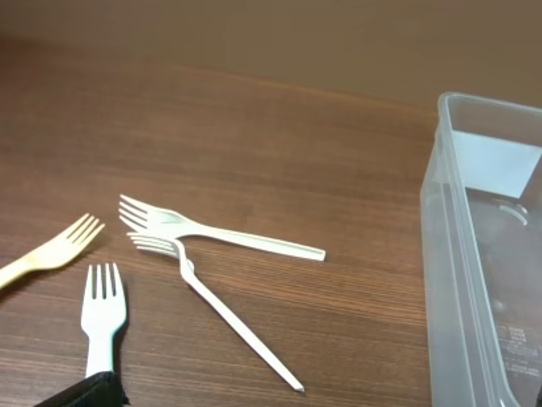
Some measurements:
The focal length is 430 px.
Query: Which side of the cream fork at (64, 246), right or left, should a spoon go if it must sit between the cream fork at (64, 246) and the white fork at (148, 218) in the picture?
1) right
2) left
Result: 1
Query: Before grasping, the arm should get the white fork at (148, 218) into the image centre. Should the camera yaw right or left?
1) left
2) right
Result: 1
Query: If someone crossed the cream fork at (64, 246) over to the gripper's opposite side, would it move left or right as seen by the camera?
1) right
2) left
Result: 1
